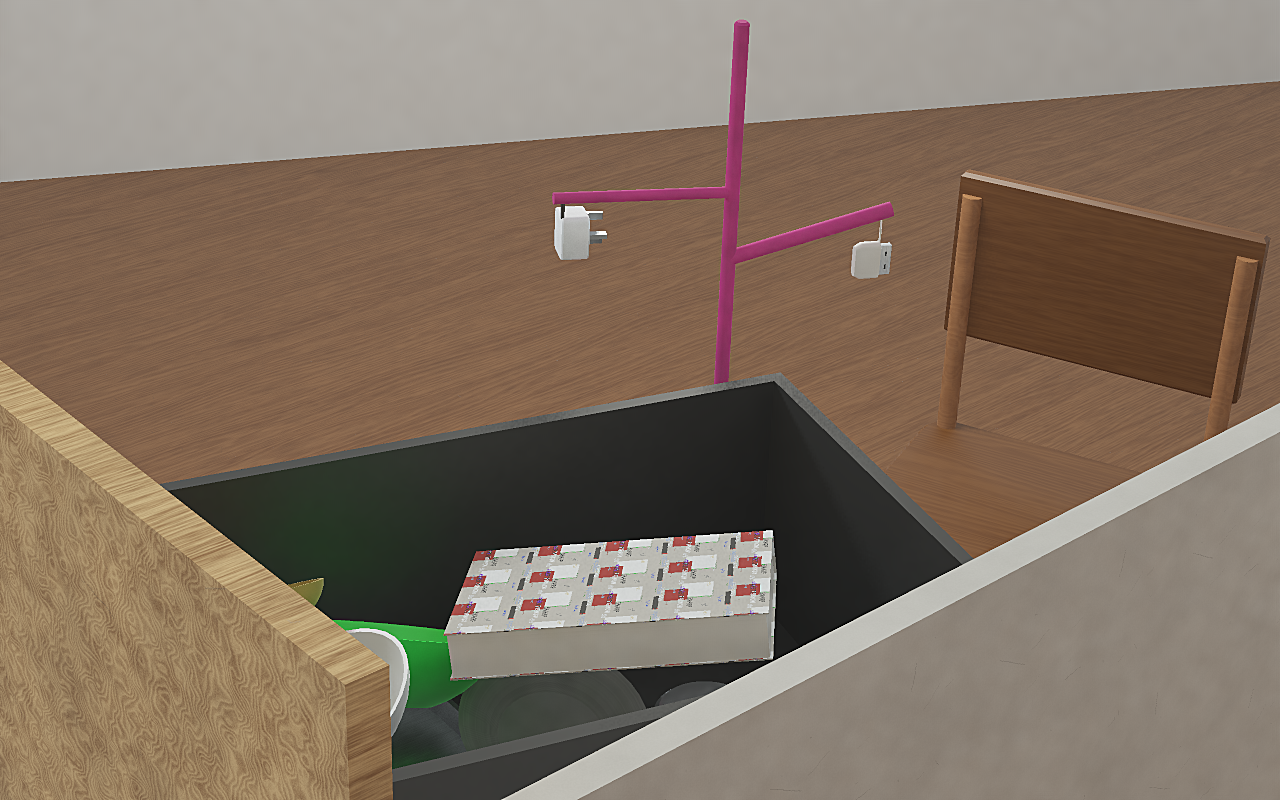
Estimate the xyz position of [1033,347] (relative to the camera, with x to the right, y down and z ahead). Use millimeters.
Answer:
(550, -73, 3009)

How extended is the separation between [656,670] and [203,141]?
3510mm

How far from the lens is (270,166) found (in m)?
5.087

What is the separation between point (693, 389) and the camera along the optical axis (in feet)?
5.827

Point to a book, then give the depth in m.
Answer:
(615, 606), 1.521 m

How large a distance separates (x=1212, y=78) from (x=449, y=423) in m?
2.737

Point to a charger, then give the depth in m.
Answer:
[576, 232], 1.806 m

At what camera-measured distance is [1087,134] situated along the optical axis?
214.50 inches

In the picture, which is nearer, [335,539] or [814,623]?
[335,539]

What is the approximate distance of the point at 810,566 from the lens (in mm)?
1789

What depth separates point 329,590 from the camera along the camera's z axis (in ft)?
5.602

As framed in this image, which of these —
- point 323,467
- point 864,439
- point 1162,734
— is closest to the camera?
point 1162,734

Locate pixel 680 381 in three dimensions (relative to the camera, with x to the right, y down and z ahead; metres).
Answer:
(0.079, -0.036, 4.202)

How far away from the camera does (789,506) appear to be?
5.930 feet

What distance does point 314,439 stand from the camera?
12.975 feet

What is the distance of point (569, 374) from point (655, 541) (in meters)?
2.589

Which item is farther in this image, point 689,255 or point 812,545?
point 689,255

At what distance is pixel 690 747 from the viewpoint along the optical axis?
37.51 inches

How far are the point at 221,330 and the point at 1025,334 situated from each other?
1912mm
